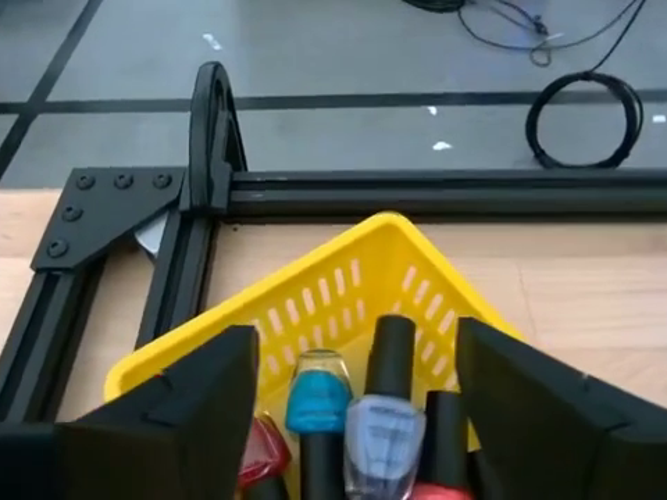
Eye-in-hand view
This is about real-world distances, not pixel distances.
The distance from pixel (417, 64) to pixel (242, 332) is 1.8 m.
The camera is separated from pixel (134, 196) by 0.2 m.
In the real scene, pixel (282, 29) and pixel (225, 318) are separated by 2.0 m, point to point.
